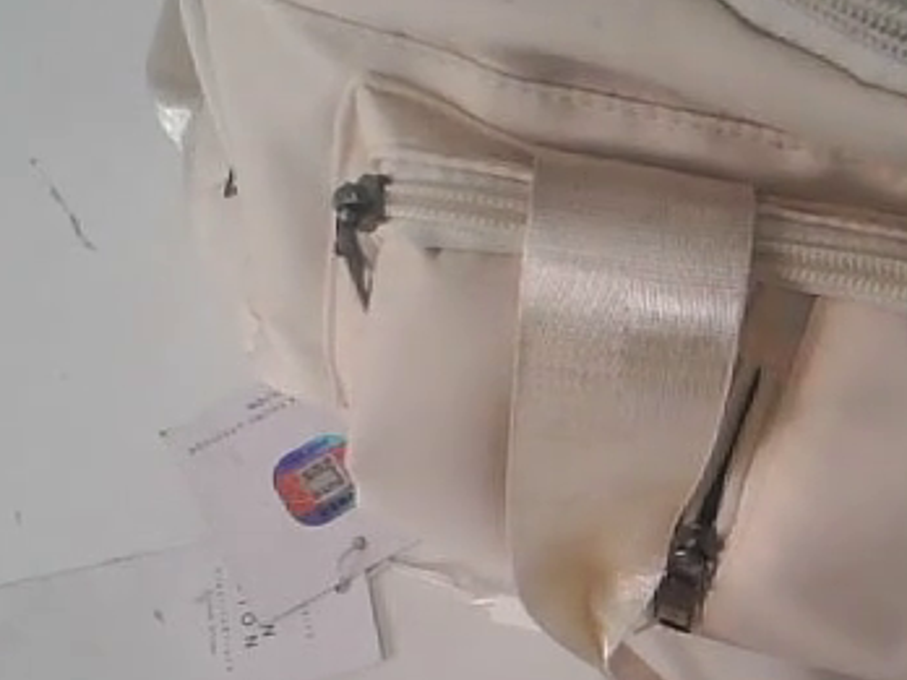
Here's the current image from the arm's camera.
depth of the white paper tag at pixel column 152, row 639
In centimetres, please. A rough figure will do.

37 cm

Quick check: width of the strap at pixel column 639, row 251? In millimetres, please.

38 mm

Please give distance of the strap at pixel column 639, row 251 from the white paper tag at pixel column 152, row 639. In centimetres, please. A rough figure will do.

22 cm

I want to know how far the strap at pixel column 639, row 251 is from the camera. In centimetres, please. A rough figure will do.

22 cm

